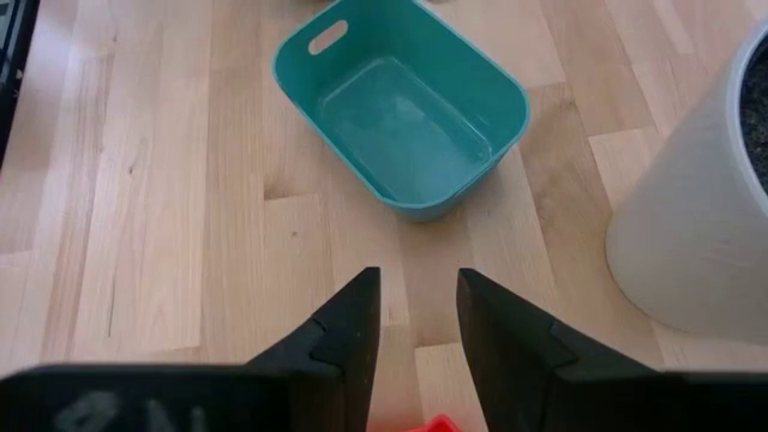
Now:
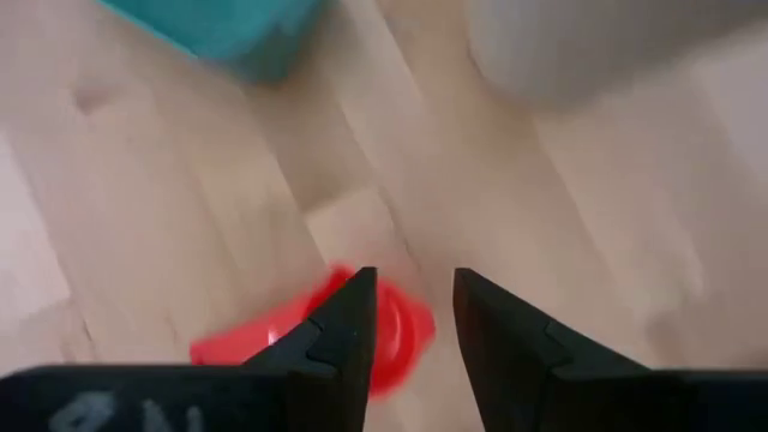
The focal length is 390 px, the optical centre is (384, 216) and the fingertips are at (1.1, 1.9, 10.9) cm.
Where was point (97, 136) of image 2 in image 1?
[268, 222]
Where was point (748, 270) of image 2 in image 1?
out of view
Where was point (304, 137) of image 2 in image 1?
[435, 275]
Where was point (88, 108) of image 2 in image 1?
[269, 196]
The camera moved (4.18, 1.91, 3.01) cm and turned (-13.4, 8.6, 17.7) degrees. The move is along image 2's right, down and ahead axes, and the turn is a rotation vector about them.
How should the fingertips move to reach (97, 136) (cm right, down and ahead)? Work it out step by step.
Same point in image 1: (268, 222)
Lens distortion: small
Corrected for the turn = (268, 222) rotated by (13.4, -8.6, -17.7) degrees = (193, 176)
Parallax in x = 193 - 97 = 96 px
Pixels from centre = 193 - 384 = -191 px
Depth = (focal length * move right - pixels from centre * move ahead) / parallax = (390 * 4.18 - (-191) * 3.01) / 96 = (1630.2 - (-574.91)) / 96 = 2205.11 / 96 = 23.0 cm
Right of the camera ~ -17.2 cm
Down from the camera ~ -4.8 cm
From the fingertips = (right, down, depth) - fingertips = (-17.2, -4.8, 23.0) - (1.1, 1.9, 10.9) = (-18.3, -6.7, 12.1) cm
Would the fingertips close on that exact spot? no
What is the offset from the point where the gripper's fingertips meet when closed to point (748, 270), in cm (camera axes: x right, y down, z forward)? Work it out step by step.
Same point in image 1: out of view, so can't triangulate
Estimated depth ~ 20.2 cm
Right of the camera ~ 19.1 cm
Down from the camera ~ 2.9 cm
From the fingertips = (right, down, depth) - fingertips = (19.1, 2.9, 20.2) - (1.1, 1.9, 10.9) = (18.0, 1.0, 9.3) cm
Would the fingertips close on that exact spot? no
